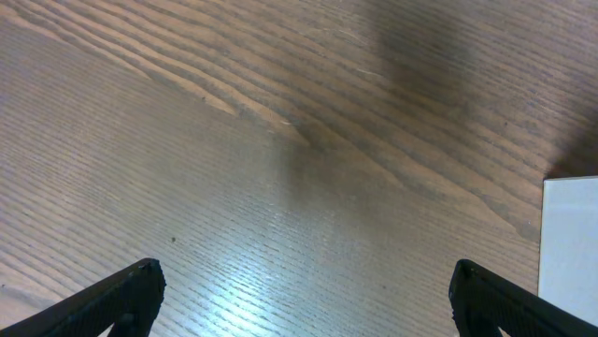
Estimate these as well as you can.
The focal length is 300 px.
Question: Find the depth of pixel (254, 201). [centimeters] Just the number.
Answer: 22.6

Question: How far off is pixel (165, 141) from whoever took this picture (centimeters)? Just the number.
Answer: 23.3

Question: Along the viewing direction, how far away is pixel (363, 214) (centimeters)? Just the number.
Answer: 22.1

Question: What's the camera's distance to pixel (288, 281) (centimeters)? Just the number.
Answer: 21.9

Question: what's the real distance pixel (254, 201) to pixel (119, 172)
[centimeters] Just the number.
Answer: 10.8

